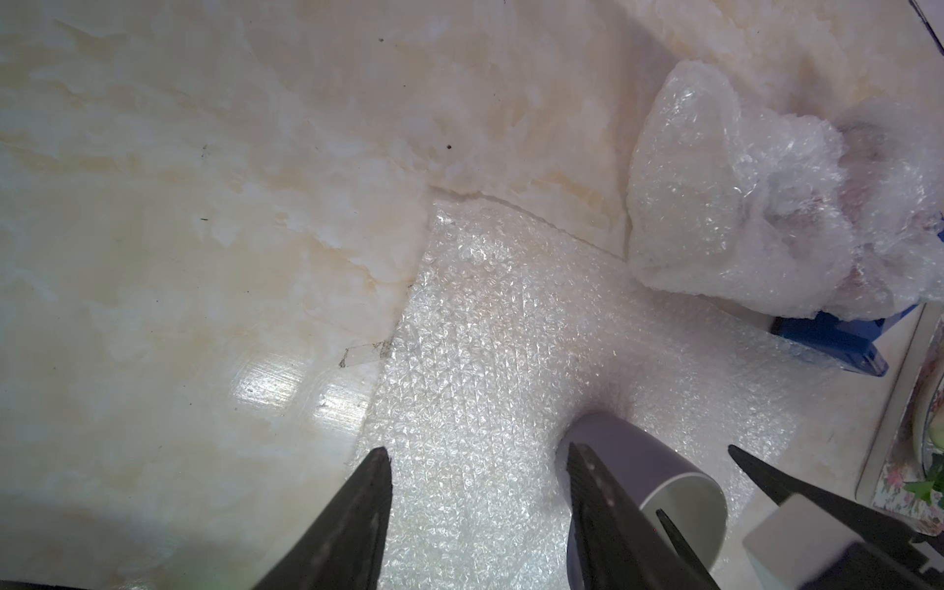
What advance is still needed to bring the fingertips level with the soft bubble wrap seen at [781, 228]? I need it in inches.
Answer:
About 5.9 inches.
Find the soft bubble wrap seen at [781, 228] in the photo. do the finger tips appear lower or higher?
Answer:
Lower.
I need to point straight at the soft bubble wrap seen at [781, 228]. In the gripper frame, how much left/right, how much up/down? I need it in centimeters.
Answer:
20.5 centimeters to the right, 2.2 centimeters up.
